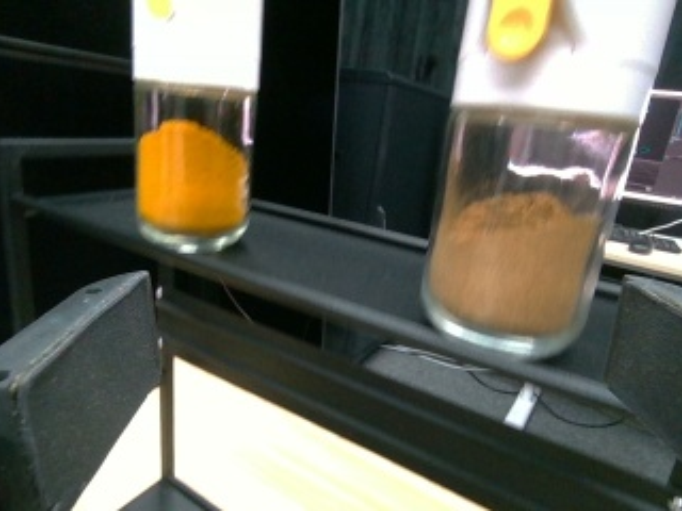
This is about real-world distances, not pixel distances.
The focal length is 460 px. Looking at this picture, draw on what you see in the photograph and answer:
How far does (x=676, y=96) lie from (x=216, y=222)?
6.838ft

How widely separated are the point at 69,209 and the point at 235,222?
0.11 m

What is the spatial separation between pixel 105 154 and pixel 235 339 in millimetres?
152

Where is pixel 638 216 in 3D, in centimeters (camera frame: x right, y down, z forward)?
(121.3, -16.1, 188.9)

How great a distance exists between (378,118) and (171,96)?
155.6cm

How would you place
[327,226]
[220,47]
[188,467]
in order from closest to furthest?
[220,47] → [327,226] → [188,467]

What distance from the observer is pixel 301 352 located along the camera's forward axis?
300 mm

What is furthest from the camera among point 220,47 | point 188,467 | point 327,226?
point 188,467

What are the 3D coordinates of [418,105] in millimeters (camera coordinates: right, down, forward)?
(318, -617, 1903)

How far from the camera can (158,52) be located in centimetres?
19.1

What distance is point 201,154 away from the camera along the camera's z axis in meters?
0.20

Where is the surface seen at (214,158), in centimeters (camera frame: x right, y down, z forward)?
(-5.7, -4.4, 20.8)

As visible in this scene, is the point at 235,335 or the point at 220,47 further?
the point at 235,335

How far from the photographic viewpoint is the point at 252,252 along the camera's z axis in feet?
0.77

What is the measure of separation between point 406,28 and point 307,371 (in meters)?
2.36

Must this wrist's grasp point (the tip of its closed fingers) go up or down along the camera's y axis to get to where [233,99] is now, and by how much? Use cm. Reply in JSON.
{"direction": "up", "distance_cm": 7.6}

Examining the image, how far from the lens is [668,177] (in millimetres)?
1781

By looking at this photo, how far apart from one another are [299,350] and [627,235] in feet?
5.88

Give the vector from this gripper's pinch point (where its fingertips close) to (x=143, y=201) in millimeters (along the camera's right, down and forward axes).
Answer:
(-102, -32, 106)

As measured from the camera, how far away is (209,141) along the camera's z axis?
0.20 metres

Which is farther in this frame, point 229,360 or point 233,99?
point 229,360

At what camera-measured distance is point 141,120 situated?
8.18 inches

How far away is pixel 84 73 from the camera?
1.02 metres

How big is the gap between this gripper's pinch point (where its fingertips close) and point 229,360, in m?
0.24

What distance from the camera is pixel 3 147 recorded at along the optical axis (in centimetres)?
24.9
